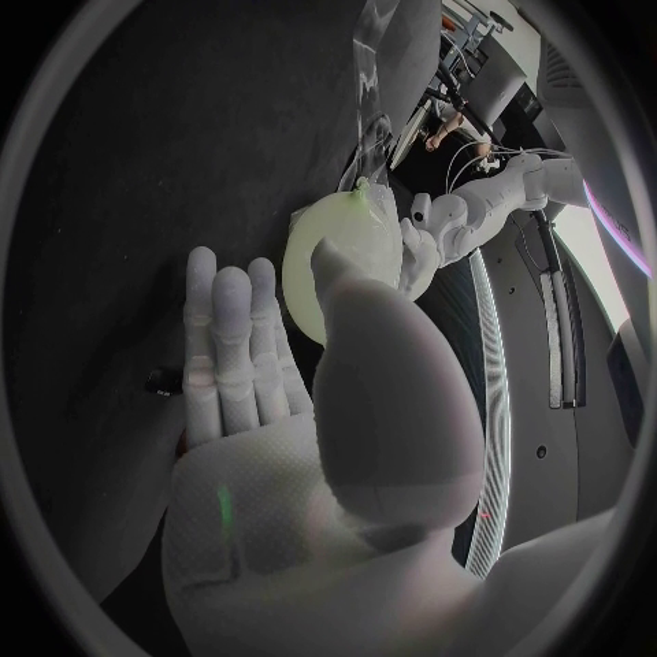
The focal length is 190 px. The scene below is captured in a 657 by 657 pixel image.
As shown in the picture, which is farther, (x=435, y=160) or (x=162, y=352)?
(x=435, y=160)

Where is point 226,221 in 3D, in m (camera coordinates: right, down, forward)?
(-0.068, -0.060, 0.110)

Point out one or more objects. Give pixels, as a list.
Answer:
- balloon (338, 245)

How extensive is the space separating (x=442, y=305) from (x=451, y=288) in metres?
0.327

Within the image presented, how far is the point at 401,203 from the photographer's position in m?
1.631

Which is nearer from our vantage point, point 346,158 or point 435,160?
point 346,158

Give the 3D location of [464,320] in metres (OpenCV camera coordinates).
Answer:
(1.281, -0.051, 1.382)

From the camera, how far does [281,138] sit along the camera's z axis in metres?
0.106

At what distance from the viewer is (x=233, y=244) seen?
0.436ft

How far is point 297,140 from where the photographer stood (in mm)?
123

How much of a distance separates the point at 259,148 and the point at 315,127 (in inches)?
2.81

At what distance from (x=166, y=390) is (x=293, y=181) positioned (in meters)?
0.194

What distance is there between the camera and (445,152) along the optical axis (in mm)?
1506

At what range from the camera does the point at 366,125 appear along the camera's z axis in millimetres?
214

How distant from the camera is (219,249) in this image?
0.120 meters

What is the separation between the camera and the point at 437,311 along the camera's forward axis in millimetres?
1232

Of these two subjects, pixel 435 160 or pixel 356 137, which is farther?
pixel 435 160
